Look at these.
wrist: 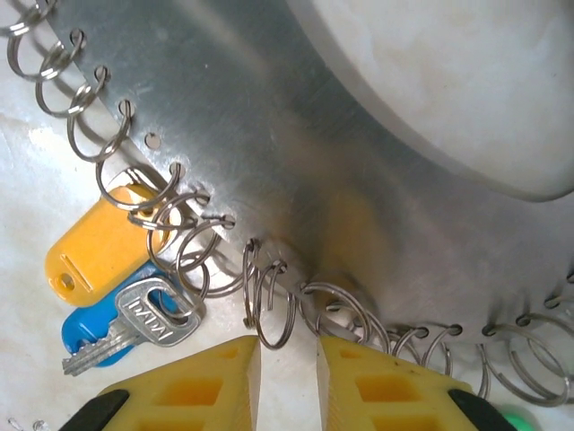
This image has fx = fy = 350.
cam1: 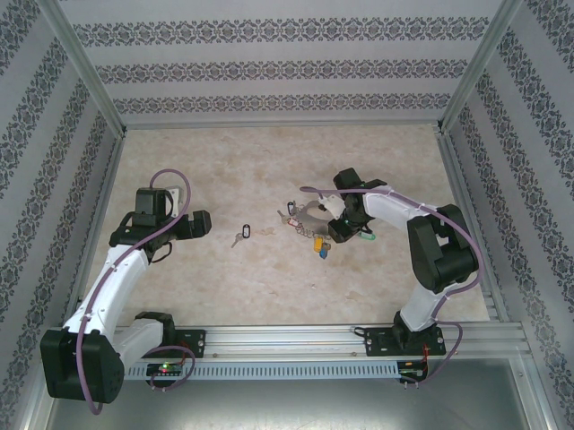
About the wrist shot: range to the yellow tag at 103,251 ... 0.104 m
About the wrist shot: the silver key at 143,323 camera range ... 0.113 m
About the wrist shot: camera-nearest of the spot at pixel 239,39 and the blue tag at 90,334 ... the spot at pixel 239,39
